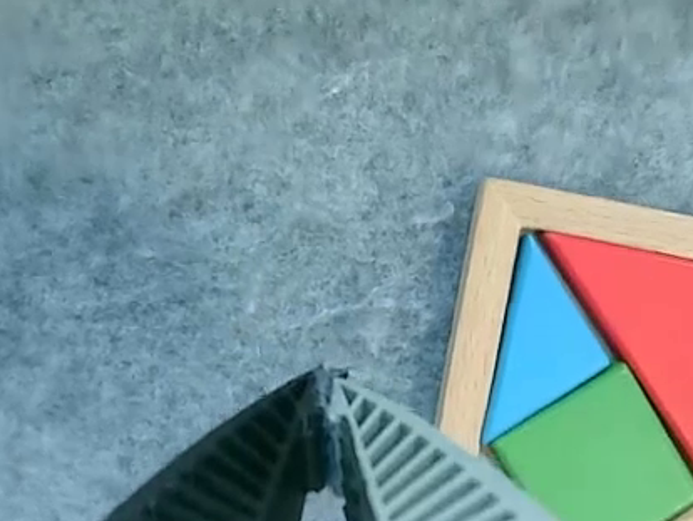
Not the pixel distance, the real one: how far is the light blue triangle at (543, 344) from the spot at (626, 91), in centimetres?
6.4 cm
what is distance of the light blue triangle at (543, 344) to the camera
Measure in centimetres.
16.7 cm
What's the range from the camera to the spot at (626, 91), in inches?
7.0 in
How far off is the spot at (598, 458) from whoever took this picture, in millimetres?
165 mm
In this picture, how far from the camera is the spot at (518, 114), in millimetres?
179 mm
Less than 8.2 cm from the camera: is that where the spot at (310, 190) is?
no
